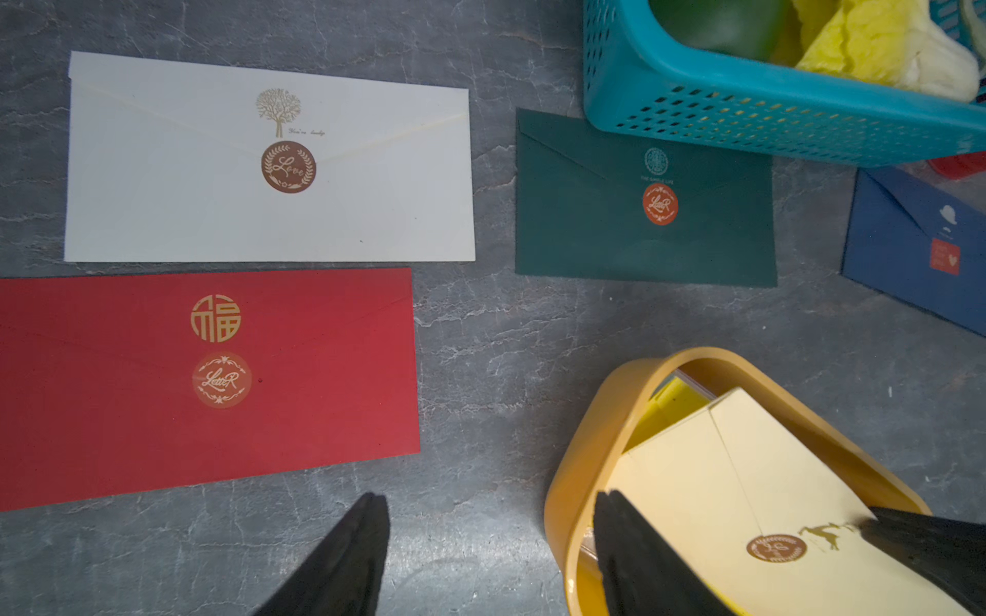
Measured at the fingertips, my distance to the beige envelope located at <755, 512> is 195 mm.
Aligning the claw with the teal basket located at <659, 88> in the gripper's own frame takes 92 mm right and 104 mm up.
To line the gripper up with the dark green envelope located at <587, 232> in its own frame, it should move 70 mm right and 23 mm up.
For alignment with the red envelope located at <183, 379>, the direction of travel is left.
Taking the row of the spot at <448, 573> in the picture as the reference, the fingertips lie above it.
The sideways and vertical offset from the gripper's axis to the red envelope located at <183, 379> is 172 mm left and 31 mm down.
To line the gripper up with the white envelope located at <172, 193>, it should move 180 mm left and 55 mm up.
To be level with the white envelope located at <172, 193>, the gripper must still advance 141 mm.
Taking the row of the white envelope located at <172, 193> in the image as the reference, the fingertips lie below it.
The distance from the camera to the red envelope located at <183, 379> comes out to 193 mm.
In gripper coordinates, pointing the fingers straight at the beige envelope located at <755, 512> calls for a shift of 154 mm right and 99 mm down.
